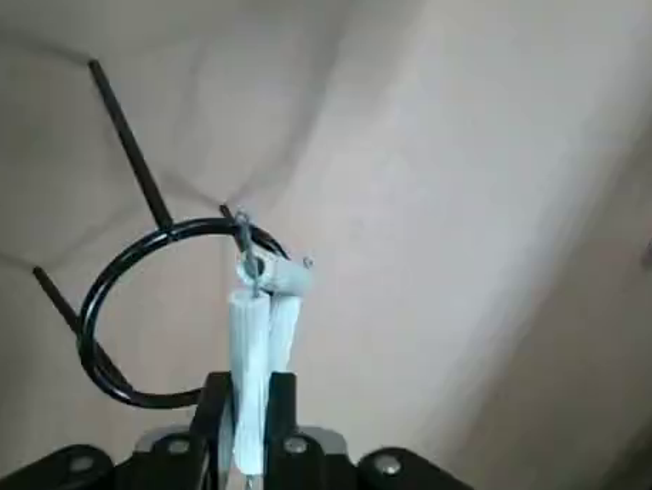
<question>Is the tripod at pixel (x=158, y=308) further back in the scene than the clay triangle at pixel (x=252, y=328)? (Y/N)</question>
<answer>Y.</answer>
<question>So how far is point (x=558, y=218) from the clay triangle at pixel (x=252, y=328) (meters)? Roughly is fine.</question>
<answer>About 0.45 meters, straight-line.</answer>
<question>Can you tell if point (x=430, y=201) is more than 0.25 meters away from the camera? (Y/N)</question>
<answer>Y.</answer>
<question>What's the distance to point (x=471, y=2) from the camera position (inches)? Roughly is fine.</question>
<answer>It's roughly 14 inches from the lens.</answer>
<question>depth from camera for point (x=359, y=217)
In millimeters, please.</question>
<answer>It's 389 millimeters away.</answer>
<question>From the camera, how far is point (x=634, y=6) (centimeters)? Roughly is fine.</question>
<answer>43 centimeters.</answer>
